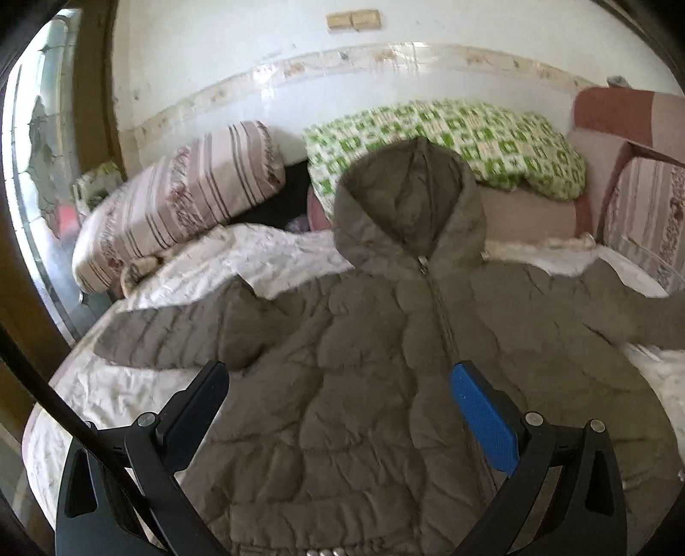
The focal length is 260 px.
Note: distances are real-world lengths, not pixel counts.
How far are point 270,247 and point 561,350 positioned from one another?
59.3 centimetres

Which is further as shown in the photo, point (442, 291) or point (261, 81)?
point (261, 81)

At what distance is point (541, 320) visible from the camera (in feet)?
0.910

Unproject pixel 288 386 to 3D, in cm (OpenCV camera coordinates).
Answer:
(-5.3, 10.2, 25.1)

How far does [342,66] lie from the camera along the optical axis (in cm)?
62.3

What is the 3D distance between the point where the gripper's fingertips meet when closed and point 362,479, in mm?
120

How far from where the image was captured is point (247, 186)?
587mm

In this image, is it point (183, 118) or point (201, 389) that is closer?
point (201, 389)

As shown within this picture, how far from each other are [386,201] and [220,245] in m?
0.426

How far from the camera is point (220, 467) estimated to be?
0.168 metres

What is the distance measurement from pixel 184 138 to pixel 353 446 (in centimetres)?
112.2

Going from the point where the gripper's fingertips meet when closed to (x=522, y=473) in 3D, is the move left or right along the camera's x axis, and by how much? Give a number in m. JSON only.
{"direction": "right", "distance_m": 0.045}

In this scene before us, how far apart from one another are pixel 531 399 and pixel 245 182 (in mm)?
679

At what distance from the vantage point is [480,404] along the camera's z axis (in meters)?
0.079

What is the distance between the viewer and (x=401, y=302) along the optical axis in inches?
14.32

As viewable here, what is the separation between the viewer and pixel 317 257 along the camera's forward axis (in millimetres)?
571

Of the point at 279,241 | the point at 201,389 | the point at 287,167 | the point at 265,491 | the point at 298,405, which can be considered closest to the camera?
the point at 201,389

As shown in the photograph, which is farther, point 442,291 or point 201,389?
point 442,291

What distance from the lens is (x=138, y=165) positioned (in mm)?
837

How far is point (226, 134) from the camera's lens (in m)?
0.618

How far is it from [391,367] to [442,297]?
156 mm

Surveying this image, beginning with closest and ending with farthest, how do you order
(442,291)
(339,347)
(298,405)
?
(298,405) → (339,347) → (442,291)

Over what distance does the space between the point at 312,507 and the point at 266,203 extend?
26.42 inches

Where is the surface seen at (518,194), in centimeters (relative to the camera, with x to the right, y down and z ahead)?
(42.5, -21.9, 49.9)

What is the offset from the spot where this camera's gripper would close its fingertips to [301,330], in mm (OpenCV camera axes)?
(-50, 22, 199)

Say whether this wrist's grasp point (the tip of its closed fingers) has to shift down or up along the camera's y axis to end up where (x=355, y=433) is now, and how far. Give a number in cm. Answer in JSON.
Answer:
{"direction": "down", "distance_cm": 9.2}

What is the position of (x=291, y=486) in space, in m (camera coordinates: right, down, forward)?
(-0.039, 0.160, 0.163)
